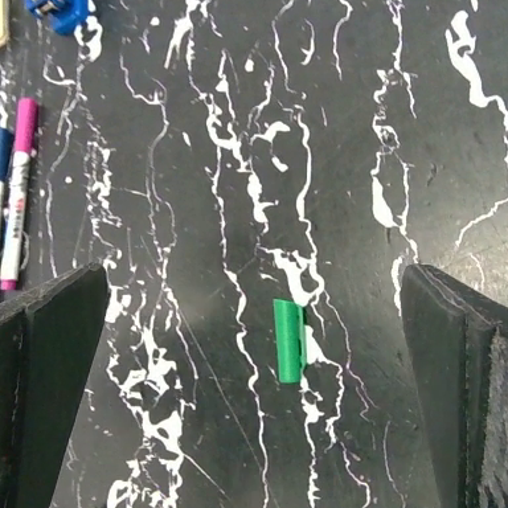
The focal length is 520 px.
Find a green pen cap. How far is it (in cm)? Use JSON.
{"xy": [290, 335], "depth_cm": 26.1}
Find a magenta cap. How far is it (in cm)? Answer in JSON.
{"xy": [25, 114], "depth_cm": 38.5}
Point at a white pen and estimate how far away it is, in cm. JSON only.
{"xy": [3, 138], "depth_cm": 39.6}
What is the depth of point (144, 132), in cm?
34.2
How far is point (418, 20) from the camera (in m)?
0.271
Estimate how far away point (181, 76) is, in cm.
33.7
